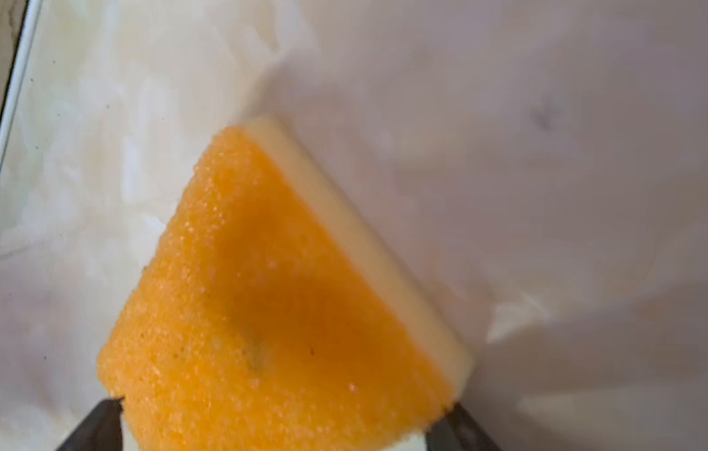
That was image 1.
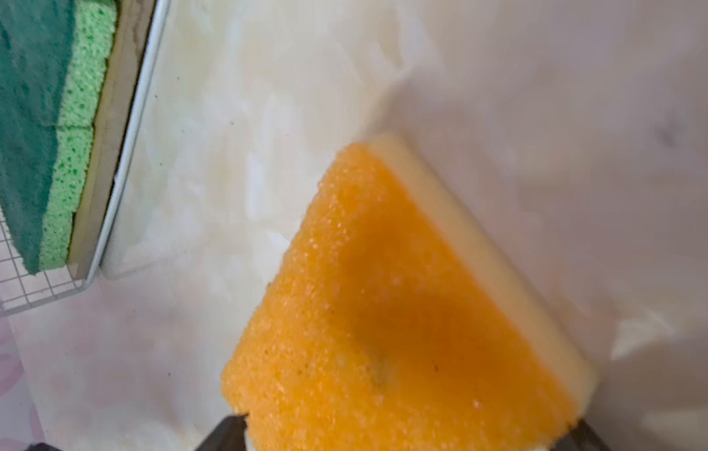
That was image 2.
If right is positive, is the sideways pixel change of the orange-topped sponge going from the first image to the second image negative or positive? positive
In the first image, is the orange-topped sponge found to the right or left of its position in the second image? left
